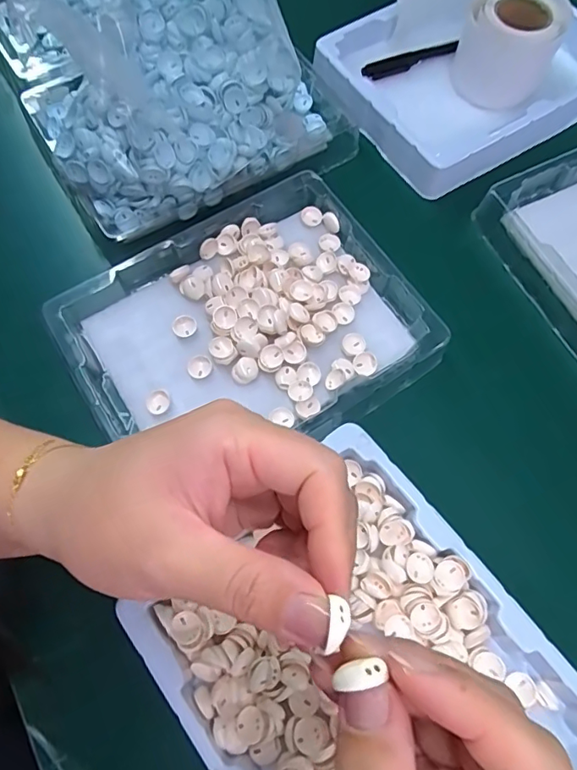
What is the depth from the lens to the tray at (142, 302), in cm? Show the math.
Edge pixels: (92, 413), (392, 261)
True span across the line of sight ≈ 22.5 cm
Span in pixels = √((392 − 92)² + (413 − 261)²) = 336 px
Focal length ≈ 510 px
Distance from the camera = focal length × true span / span in pixels = 510 × 22.5 / 336 = 34.2 cm
